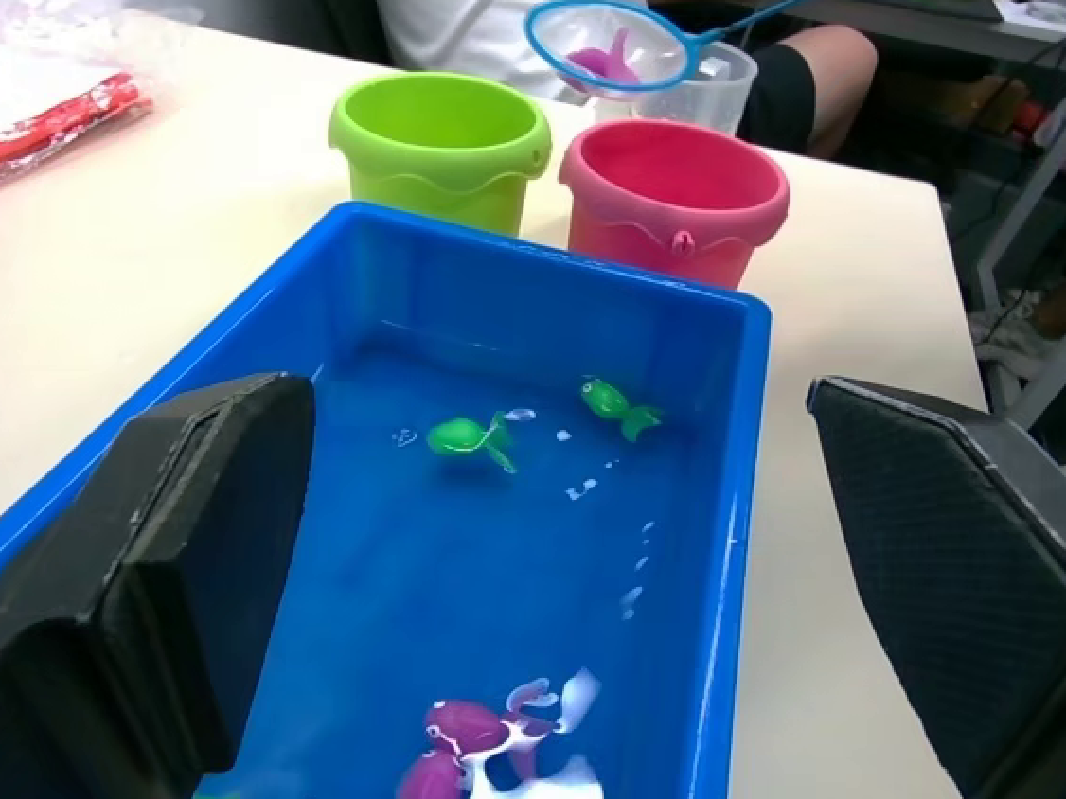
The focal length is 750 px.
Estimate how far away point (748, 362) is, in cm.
27.2
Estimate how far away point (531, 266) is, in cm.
32.1
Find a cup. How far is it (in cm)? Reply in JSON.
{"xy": [396, 124], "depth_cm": 41.5}
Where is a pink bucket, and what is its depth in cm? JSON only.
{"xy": [695, 213], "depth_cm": 32.9}
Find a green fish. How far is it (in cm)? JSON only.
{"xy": [603, 398], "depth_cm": 33.1}
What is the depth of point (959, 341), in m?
0.449
